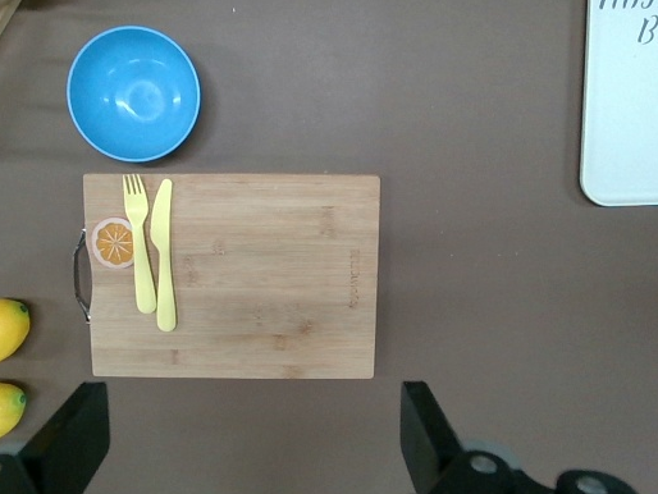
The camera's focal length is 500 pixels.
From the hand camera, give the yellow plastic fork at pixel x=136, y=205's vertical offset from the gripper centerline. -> To line the gripper up with the yellow plastic fork at pixel x=136, y=205 in its own frame, it must move 1.1 inches up.
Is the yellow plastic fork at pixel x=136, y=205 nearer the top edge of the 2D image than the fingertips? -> Yes.
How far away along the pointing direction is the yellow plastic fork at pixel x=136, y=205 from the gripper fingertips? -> The approach-axis offset between the TCP and the yellow plastic fork at pixel x=136, y=205 is 15.1 inches.
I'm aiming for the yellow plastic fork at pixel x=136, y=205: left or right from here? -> Compared with the jaws, the yellow plastic fork at pixel x=136, y=205 is off to the left.
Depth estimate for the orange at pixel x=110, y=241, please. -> The orange at pixel x=110, y=241 is at a depth of 21.7 inches.
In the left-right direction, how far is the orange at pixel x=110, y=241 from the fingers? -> The left-right offset of the orange at pixel x=110, y=241 with respect to the end effector is 7.3 inches left.
